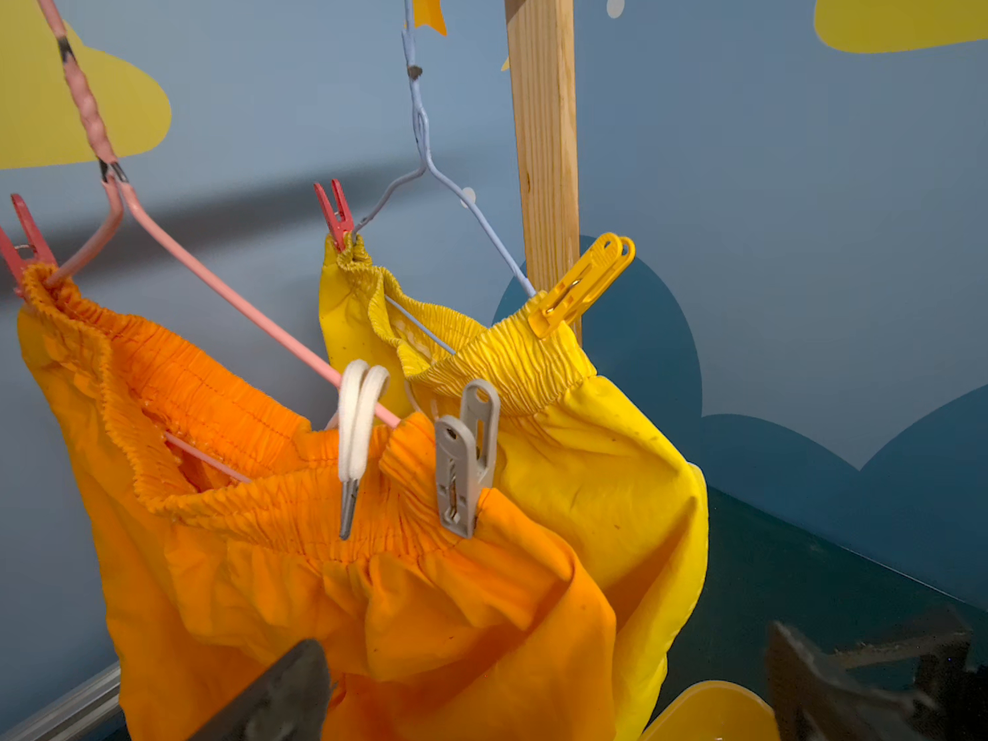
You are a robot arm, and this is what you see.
Question: which way should the gripper go, right or left, to give the red clothespin at <35, 247> more room?
Answer: Right

Question: Moving the yellow clothespin at <611, 252> horizontally to reach the red clothespin at <35, 247>: right or left?
Answer: Left

Question: is the yellow tray at <717, 718> left or right of the red clothespin at <35, 247> in this picture?
Answer: Right

